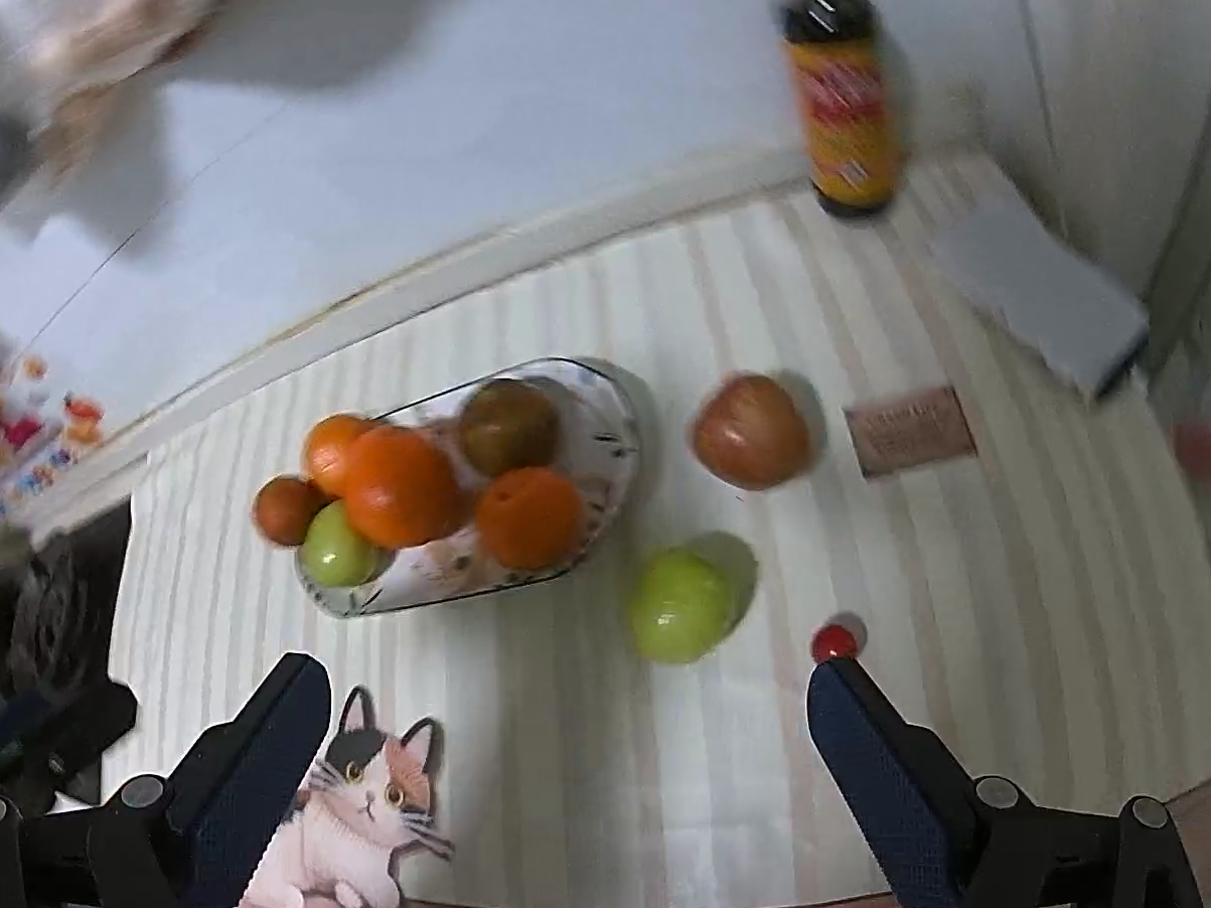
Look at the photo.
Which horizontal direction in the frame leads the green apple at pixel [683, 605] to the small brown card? right
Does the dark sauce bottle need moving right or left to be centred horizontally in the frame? left
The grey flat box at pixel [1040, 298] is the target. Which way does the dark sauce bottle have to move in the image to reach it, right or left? right
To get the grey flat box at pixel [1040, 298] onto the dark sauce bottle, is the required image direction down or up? up
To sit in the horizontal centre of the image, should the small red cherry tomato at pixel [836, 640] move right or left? left
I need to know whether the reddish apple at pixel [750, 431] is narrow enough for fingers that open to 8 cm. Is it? Yep
